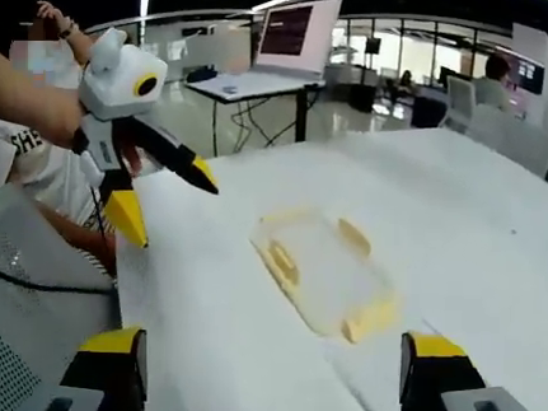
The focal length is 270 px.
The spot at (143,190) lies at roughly 45.4 centimeters from the camera.
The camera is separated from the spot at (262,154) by 58.5 centimeters.
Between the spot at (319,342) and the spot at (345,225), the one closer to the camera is the spot at (319,342).
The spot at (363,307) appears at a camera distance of 24.8 centimeters.
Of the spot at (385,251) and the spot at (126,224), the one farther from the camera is the spot at (385,251).
